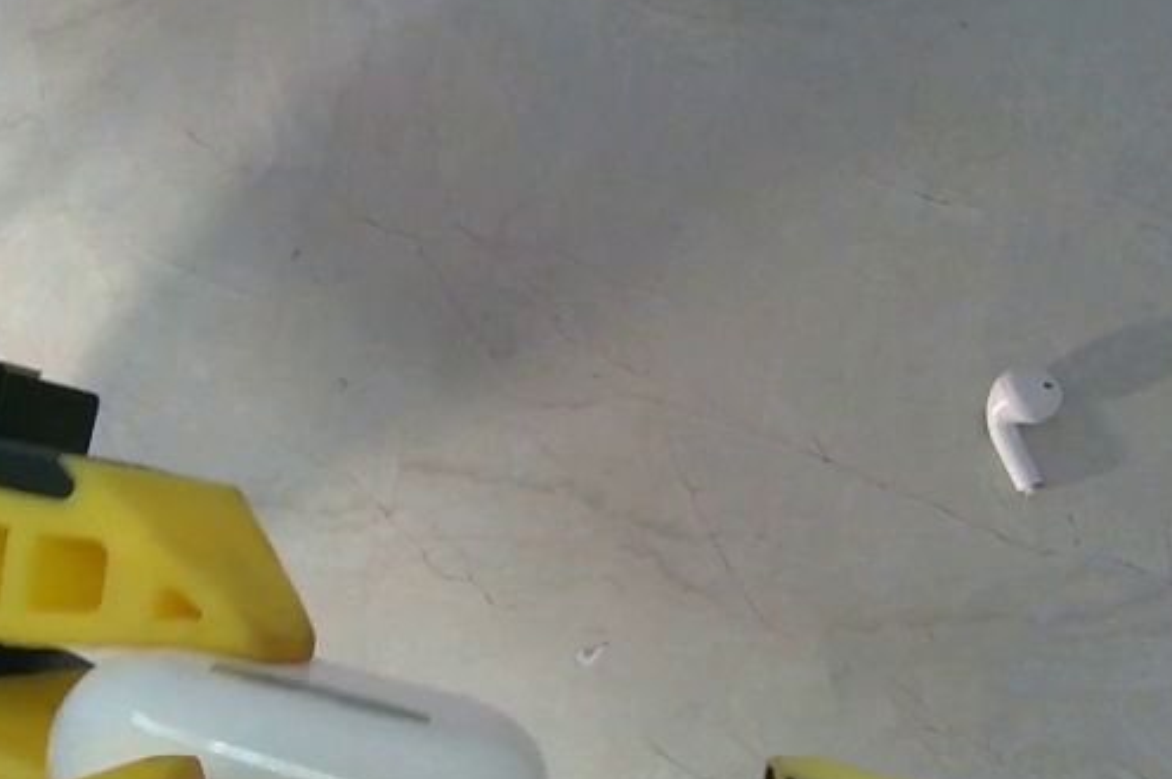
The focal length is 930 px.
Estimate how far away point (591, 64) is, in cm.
32.2
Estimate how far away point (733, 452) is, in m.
0.280
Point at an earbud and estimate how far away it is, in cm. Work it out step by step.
Pixel: (1024, 395)
Edge pixels: (1006, 471), (1033, 368)
Size in the image = sqrt((1033 - 1006)**2 + (471 - 368)**2) = 106 px
Physical size ~ 2.7 cm
Distance from the camera = focal length * physical size / size in the image = 930 * 2.7 / 106 = 23.7 cm
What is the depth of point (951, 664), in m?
0.245
